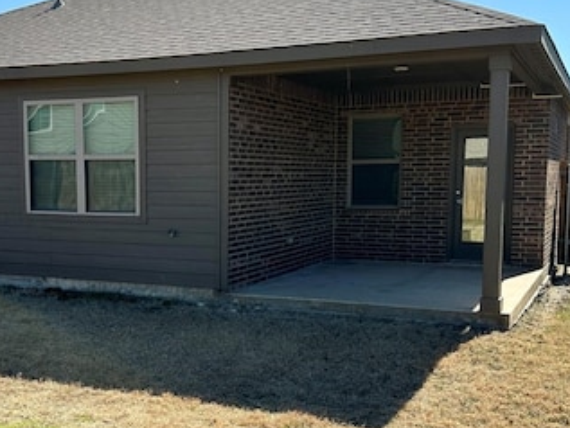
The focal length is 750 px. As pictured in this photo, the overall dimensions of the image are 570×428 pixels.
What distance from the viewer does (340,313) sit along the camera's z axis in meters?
7.71

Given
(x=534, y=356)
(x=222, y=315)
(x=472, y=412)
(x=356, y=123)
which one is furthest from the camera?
(x=356, y=123)

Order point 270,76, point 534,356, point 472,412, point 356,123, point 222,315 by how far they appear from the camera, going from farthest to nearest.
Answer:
point 356,123
point 270,76
point 222,315
point 534,356
point 472,412

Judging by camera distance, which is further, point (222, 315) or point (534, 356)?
point (222, 315)

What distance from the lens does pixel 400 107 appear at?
11.3 meters

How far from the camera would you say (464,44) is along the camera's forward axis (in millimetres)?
6793

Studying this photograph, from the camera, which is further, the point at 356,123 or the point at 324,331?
the point at 356,123

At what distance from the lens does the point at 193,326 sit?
7.30 meters

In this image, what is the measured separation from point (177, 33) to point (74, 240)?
278 cm

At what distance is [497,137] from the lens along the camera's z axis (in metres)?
6.95

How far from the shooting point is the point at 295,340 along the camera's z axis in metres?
6.79

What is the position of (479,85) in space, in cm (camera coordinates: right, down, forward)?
(263, -175, 1068)

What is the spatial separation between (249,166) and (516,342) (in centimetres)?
360

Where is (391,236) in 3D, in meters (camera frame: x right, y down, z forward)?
(1.57, 0.35, 11.42)

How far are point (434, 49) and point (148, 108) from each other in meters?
3.27

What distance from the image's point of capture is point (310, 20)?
8315 mm

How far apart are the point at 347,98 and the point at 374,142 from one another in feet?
2.60

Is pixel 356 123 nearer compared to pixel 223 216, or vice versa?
pixel 223 216

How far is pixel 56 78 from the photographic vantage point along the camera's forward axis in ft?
28.8

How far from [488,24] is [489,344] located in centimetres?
284

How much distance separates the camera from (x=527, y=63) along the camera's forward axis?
8.00m

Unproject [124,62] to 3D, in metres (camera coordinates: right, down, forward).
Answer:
(-1.77, -1.67, 8.20)

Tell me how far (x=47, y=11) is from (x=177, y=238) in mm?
5077
